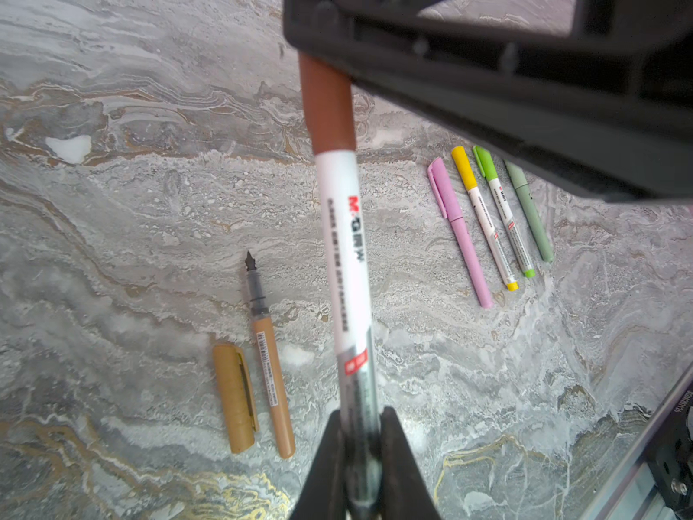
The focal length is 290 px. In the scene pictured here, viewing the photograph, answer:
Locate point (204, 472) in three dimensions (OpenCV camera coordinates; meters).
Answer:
(-0.080, 0.114, 0.175)

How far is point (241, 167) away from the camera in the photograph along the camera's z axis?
0.220m

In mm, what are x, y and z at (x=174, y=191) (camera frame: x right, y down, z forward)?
(-114, -43, 203)

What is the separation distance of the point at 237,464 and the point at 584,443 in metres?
0.308

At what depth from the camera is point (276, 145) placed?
9.15 inches

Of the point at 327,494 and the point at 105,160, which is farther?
the point at 105,160

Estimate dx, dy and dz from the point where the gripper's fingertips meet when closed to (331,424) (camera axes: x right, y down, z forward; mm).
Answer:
(-10, -5, -10)

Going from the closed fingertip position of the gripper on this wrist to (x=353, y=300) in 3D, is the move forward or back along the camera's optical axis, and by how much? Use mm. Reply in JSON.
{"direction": "back", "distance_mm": 22}

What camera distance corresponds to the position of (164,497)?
16.8 centimetres

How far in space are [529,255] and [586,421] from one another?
0.530 feet

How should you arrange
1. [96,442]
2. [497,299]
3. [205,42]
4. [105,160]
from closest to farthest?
[96,442] < [105,160] < [205,42] < [497,299]

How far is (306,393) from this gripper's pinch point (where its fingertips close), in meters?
0.116

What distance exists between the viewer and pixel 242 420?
0.580 ft

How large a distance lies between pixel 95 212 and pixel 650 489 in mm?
532

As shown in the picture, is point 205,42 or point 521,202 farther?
point 521,202

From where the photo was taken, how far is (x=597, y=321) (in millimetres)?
308

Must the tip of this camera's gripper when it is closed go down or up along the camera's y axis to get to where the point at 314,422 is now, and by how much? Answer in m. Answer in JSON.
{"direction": "down", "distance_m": 0.052}

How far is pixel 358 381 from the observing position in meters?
0.076

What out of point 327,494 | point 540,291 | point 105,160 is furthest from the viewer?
point 540,291

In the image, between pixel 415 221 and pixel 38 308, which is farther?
pixel 415 221

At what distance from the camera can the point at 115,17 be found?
0.707 ft

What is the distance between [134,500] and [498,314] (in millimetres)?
284

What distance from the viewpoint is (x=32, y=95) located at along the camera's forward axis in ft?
0.622

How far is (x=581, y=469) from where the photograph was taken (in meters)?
0.259

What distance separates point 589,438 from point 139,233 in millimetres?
412

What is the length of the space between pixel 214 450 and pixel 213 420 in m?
0.015

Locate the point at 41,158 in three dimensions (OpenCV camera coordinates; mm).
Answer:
(-179, -56, 184)
